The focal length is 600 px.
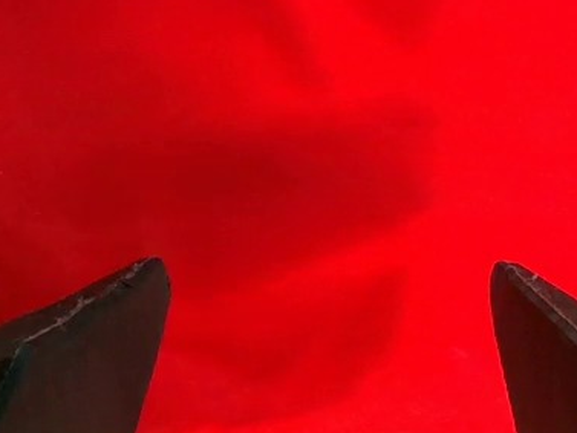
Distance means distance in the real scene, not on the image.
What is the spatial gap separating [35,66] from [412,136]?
99mm

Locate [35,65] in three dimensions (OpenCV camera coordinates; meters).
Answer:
(-0.062, -0.037, 0.153)

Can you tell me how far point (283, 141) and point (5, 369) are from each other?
0.313ft

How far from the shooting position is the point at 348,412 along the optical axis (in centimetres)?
19.9

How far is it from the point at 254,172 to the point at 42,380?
0.085 metres

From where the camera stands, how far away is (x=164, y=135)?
16.2 centimetres

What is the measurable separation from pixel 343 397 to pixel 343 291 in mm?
38

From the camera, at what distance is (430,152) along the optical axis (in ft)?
0.559

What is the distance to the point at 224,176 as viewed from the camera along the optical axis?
167 millimetres

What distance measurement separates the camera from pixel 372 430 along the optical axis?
203 mm

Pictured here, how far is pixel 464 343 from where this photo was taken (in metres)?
0.195

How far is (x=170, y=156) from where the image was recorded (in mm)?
164

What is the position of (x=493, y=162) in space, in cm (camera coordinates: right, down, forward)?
(6.2, -1.6, 17.5)

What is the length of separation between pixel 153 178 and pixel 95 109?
0.023 m

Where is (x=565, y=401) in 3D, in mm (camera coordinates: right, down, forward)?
(45, 30, 95)

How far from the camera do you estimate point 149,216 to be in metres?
0.170

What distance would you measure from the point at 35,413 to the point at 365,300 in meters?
0.110

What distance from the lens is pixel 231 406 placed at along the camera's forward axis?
0.197 metres
